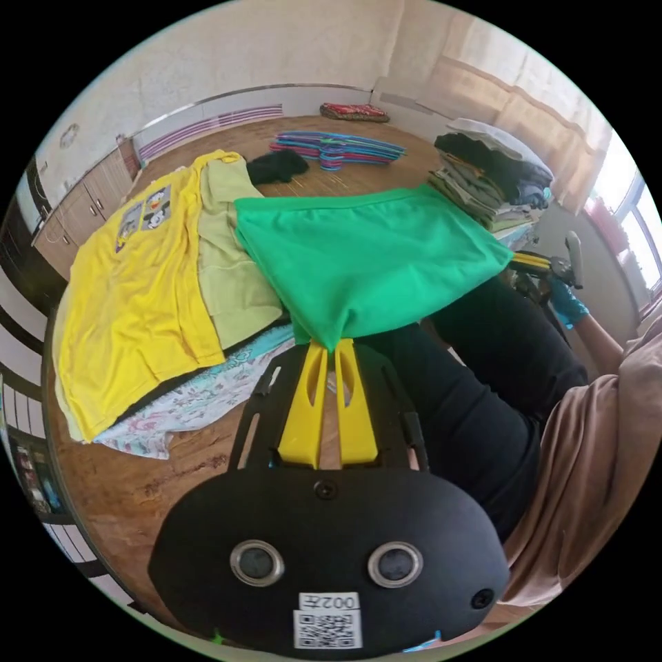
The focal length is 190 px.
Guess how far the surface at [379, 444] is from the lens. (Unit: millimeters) about 63 mm
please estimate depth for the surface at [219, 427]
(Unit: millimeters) about 702 mm
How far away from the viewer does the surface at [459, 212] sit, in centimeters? about 40.7 cm
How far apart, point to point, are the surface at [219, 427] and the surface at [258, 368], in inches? about 23.5 in
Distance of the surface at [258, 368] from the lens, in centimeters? about 35.2 cm
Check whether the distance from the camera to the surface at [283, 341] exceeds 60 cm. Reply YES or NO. NO
